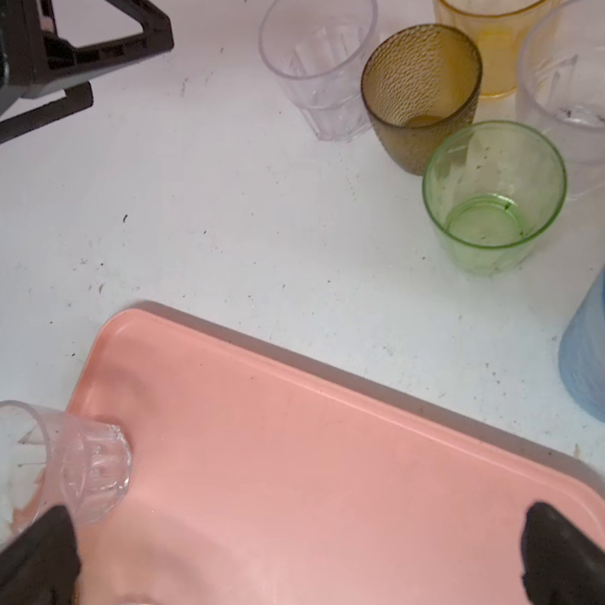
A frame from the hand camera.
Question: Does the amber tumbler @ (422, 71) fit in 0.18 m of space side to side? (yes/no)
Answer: yes

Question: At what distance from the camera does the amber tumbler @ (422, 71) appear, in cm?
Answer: 32.8 cm

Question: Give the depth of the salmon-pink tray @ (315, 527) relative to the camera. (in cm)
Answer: 30.1 cm

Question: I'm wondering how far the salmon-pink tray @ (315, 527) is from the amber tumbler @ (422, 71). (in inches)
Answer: 11.7 in

